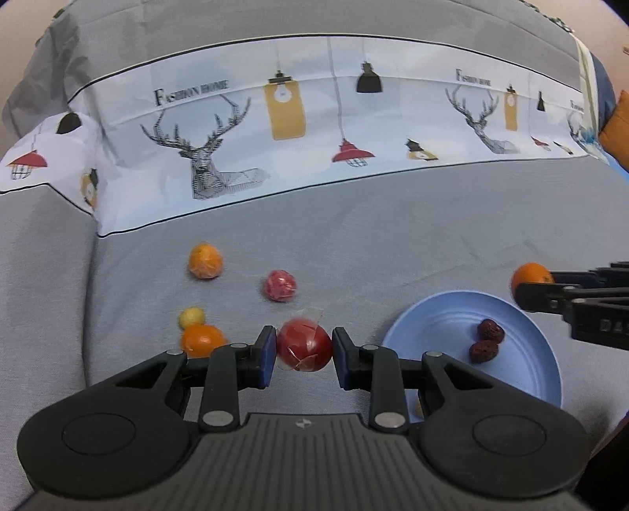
* **the red fruit at (304,346) span across:** 0.03 meters
* **depth of the orange at (199,339):** 0.24 meters
